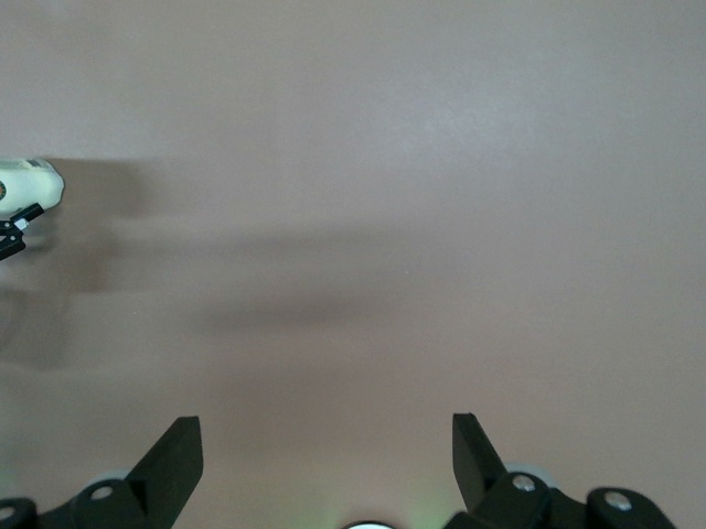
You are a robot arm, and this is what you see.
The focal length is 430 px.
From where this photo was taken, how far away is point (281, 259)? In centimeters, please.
60.9 cm
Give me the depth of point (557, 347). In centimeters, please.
60.6 cm
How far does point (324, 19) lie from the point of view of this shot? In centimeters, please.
53.3 cm
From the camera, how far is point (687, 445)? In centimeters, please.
62.4 cm
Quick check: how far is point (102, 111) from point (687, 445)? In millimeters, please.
966 mm
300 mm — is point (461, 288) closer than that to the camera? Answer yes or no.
no
